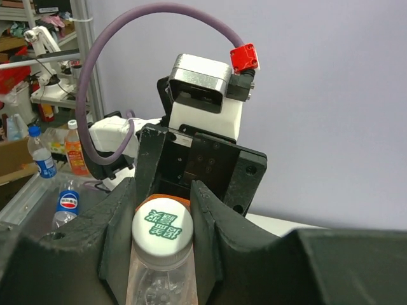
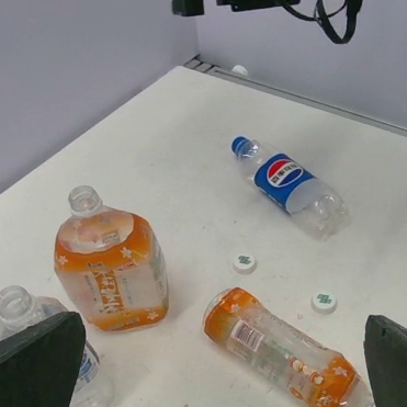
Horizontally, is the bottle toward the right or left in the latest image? Left
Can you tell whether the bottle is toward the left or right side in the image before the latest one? Left
